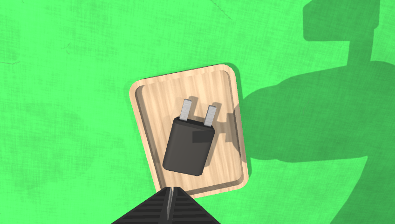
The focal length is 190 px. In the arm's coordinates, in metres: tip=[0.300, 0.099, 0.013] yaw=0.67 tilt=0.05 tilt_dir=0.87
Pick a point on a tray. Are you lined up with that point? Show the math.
Tray: at (166, 105)
Going straight down, the gripper lands at: (175, 146)
Offset right in the image ≈ -0.007 m
Offset up in the image ≈ 0.031 m
Image right, in the arm's axes = (cos(yaw), sin(yaw)) = (cos(0.67), sin(0.67)) = (0.784, 0.621)
Image up, in the arm's axes = (-sin(yaw), cos(yaw)) = (-0.621, 0.784)
Move = offset right · image right + offset up · image up = -0.007 · (0.784, 0.621) + 0.031 · (-0.621, 0.784) = (-0.025, 0.020) m
Goal = tip + move = (0.300, 0.099) + (-0.025, 0.020) = (0.275, 0.119) m
Length of the move = √((-0.025)² + 0.020²) = 0.032 m
Lined up (within 0.02 m)? 0.032 ≥ 0.02, so no
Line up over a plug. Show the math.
Plug: at (189, 142)
Going straight down, the gripper lands at: (175, 146)
Offset right in the image ≈ 0.012 m
Offset up in the image ≈ 0.003 m
Image right, in the arm's axes = (cos(yaw), sin(yaw)) = (cos(0.67), sin(0.67)) = (0.784, 0.621)
Image up, in the arm's axes = (-sin(yaw), cos(yaw)) = (-0.621, 0.784)
Move = offset right · image right + offset up · image up = 0.012 · (0.784, 0.621) + 0.003 · (-0.621, 0.784) = (0.008, 0.010) m
Goal = tip + move = (0.300, 0.099) + (0.008, 0.010) = (0.308, 0.109) m
Length of the move = √(0.008² + 0.010²) = 0.013 m
Lined up already (within 0.02 m)? 0.013 < 0.02, so yes
